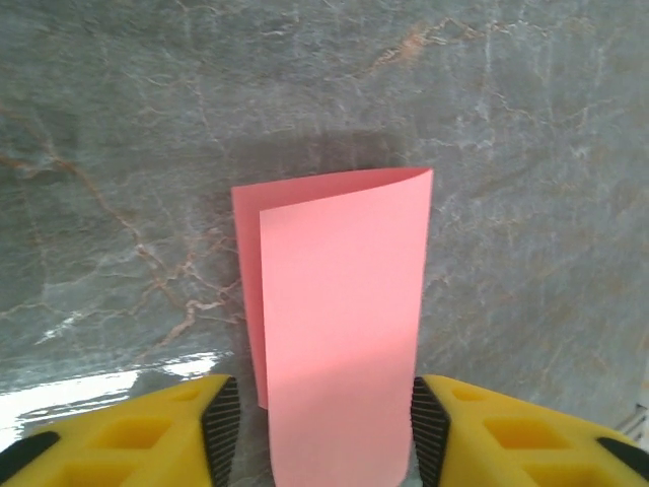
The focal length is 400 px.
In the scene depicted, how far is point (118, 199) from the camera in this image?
126mm

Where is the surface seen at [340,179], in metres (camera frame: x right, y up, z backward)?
(0.009, 0.027, -0.165)

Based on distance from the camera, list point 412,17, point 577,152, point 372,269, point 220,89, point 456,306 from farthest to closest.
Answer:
point 577,152 > point 456,306 > point 412,17 > point 372,269 > point 220,89

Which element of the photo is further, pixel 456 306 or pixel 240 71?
pixel 456 306

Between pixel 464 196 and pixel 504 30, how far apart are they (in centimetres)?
9.6

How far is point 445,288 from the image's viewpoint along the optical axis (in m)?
0.24

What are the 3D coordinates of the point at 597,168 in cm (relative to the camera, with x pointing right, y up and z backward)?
(23.6, 6.4, -33.5)

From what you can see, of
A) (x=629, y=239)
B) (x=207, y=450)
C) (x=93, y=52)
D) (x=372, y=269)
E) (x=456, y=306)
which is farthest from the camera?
(x=629, y=239)

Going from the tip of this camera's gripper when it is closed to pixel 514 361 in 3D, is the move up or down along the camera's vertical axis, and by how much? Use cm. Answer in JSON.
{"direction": "down", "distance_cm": 5.8}

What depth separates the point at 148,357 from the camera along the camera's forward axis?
0.14 m

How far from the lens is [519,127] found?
9.92 inches

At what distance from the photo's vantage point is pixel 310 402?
0.18m

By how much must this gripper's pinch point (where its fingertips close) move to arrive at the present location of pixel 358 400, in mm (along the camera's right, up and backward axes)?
(18, -42, -104)

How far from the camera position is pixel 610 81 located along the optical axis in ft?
1.04

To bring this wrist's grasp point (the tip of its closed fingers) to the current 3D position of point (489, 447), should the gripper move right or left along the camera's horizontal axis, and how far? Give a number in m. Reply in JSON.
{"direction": "right", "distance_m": 0.025}

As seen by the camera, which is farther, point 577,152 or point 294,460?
point 577,152

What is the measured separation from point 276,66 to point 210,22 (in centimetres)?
2.7

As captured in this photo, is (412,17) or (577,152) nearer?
(412,17)

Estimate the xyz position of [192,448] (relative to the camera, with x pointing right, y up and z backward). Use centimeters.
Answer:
(-2.1, -3.3, -6.5)

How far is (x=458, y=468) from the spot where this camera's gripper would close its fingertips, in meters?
0.04

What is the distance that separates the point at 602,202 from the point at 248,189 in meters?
0.35

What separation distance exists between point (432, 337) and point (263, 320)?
0.12m

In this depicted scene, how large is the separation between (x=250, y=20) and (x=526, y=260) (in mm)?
251

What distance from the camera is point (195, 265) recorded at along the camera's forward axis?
145 millimetres

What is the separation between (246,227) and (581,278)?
340mm

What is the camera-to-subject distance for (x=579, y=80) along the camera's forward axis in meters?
0.29

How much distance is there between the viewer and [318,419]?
18.5 cm
